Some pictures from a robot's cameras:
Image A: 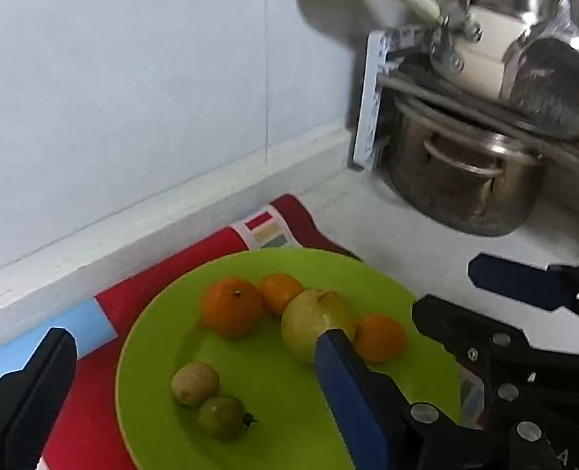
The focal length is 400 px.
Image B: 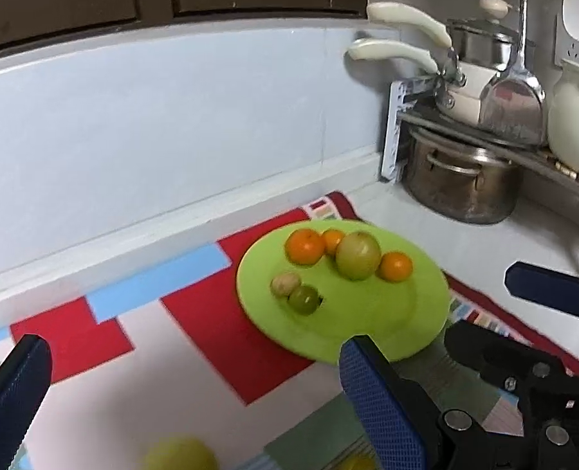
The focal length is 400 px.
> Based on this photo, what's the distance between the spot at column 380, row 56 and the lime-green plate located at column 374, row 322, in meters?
roughly 0.333 m
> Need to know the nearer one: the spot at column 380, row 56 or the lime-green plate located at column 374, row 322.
the lime-green plate located at column 374, row 322
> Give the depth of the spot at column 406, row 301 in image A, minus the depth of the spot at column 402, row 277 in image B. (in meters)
-0.123 m
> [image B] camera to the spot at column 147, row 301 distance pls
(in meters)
roughly 0.372 m
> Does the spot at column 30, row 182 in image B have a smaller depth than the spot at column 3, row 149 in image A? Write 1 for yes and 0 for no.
0
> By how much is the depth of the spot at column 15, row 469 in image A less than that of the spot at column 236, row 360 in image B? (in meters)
0.270 m
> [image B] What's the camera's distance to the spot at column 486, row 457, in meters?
roughly 0.064 m
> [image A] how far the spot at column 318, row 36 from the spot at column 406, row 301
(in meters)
roughly 0.250 m
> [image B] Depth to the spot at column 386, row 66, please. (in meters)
roughly 0.567 m
